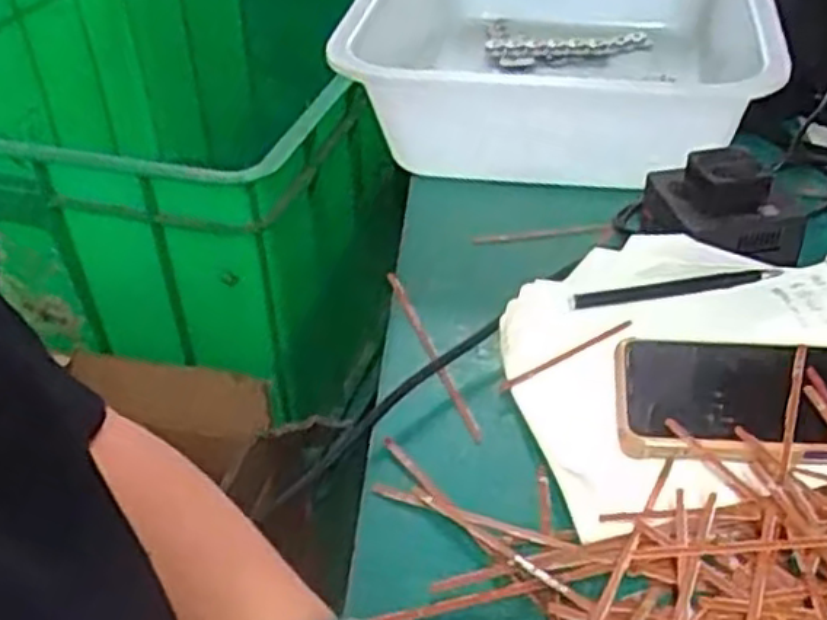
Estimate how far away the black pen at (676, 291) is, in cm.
51.8
